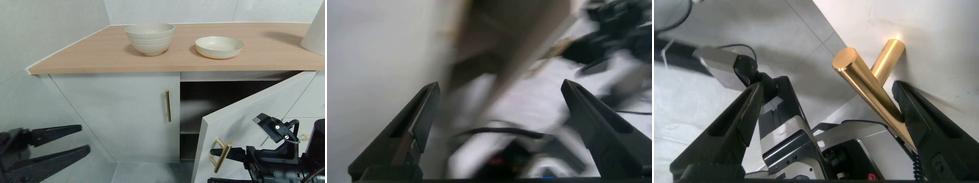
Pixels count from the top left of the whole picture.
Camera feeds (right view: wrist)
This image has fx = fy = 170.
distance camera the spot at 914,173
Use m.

Approximately 0.448 m.

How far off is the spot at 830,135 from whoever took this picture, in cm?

68.9 cm or so.

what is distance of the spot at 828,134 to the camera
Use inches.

Estimated at 27.5 in.

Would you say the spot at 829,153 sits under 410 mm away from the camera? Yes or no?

No.

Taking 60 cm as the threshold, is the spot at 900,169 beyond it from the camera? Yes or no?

No.

